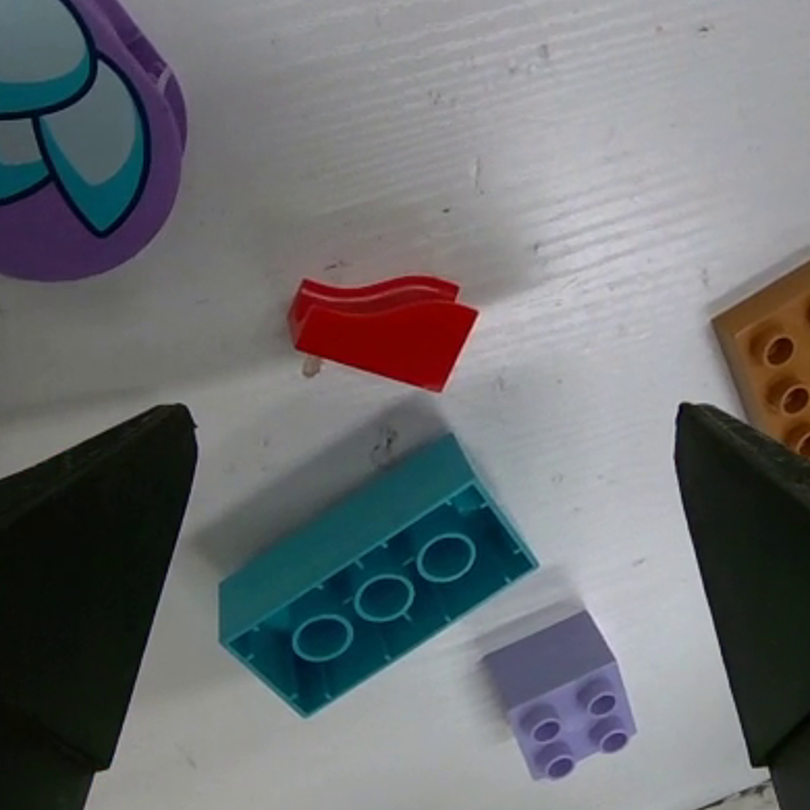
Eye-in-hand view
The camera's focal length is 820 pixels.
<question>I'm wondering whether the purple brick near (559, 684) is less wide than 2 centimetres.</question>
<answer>No</answer>
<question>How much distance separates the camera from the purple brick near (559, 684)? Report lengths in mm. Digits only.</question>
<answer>207</answer>
